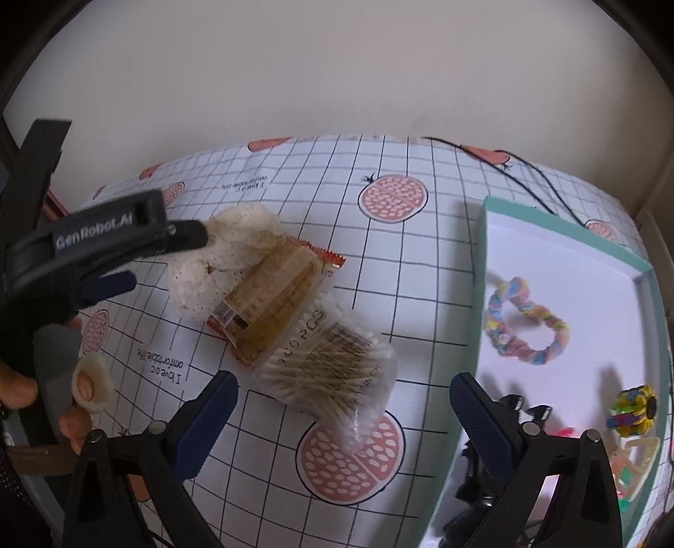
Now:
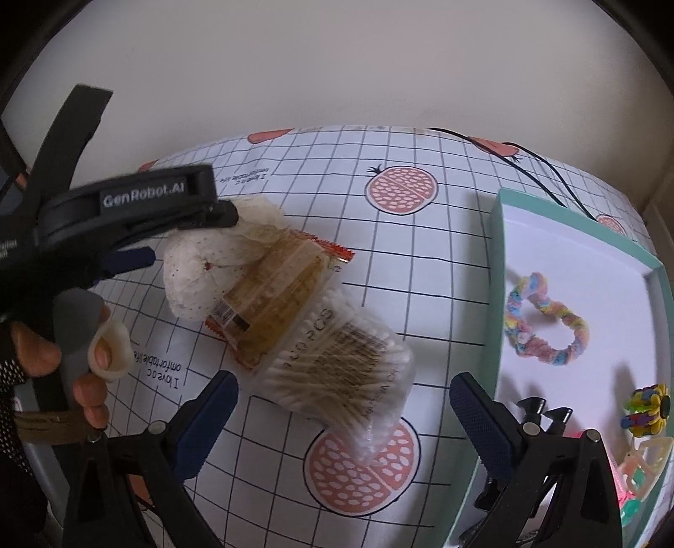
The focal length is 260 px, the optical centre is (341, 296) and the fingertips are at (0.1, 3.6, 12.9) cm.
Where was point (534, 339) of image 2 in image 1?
[515, 340]
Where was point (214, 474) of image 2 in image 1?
[213, 464]
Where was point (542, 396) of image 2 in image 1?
[522, 394]
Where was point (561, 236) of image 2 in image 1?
[547, 241]
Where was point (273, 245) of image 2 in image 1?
[271, 250]
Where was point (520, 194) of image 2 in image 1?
[505, 202]
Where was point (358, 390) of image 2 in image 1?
[344, 383]
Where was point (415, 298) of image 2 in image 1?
[402, 301]
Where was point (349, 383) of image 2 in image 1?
[337, 377]
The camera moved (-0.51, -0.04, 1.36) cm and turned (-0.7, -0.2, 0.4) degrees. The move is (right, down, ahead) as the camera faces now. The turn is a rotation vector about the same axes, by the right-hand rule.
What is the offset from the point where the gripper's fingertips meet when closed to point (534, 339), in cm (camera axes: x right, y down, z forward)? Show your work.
Match in image 1: (515, 340)
Lens distortion: too large to triangulate
Estimated depth ≈ 12.2 cm
Right of the camera ≈ 11.5 cm
Down from the camera ≈ 2.5 cm
From the fingertips = (right, down, depth) − fingertips = (11.5, 2.5, 12.2) − (0.1, 3.6, 12.9) = (11.4, -1.1, -0.7) cm
Between the fingers? no
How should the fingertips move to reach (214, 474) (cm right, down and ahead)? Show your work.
Match in image 1: (213, 464)
Lens distortion: too large to triangulate
Estimated depth ≈ 12.7 cm
Right of the camera ≈ -8.5 cm
Down from the camera ≈ 11.8 cm
From the fingertips = (right, down, depth) − fingertips = (-8.5, 11.8, 12.7) − (0.1, 3.6, 12.9) = (-8.6, 8.2, -0.2) cm
Between the fingers? no
